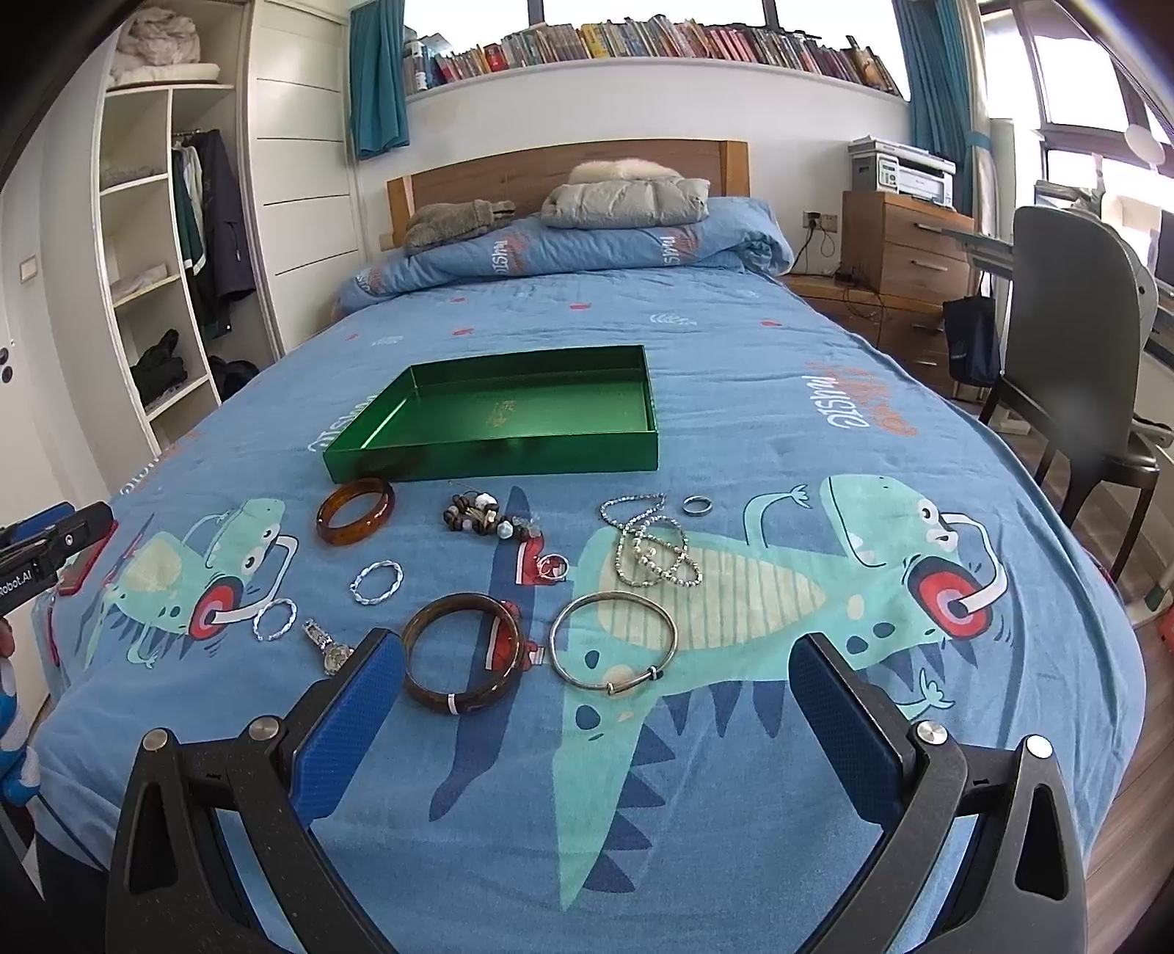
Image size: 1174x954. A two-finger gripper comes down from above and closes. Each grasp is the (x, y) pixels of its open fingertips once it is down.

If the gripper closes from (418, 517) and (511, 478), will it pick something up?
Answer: No

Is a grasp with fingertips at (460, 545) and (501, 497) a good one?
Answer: Yes

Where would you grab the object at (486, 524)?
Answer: [[475, 544], [506, 500]]

